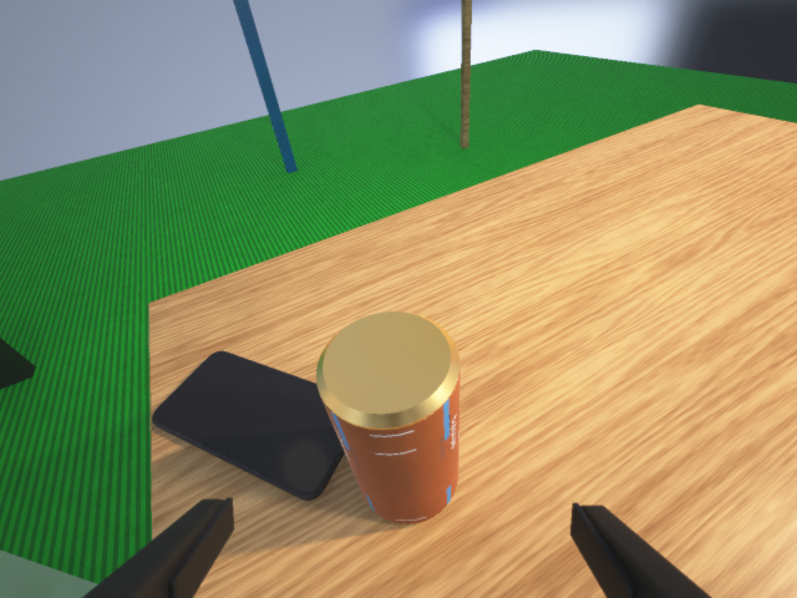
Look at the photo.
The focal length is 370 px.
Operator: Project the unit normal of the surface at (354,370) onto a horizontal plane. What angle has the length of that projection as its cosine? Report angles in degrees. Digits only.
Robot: 90
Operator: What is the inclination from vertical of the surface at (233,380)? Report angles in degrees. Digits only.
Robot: 90
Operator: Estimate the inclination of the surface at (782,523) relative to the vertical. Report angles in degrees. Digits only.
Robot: 90
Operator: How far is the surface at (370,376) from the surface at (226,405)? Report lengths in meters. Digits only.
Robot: 0.19
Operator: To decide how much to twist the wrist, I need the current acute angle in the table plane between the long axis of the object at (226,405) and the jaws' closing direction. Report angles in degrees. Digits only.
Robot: 23
